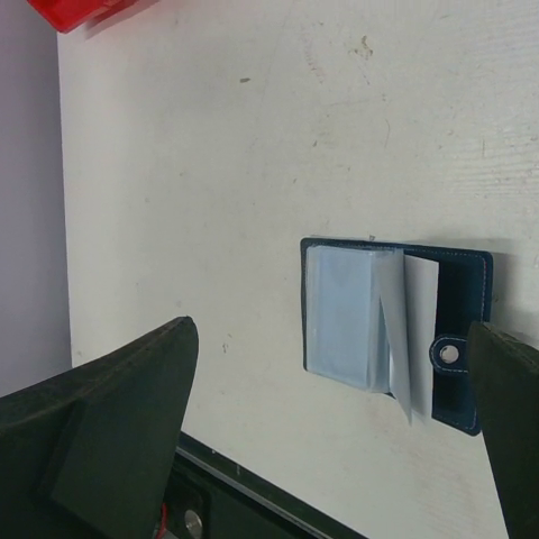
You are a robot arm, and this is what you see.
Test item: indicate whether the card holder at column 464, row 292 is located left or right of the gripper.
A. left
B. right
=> B.
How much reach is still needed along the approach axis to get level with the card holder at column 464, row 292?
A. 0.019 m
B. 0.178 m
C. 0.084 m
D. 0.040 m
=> C.
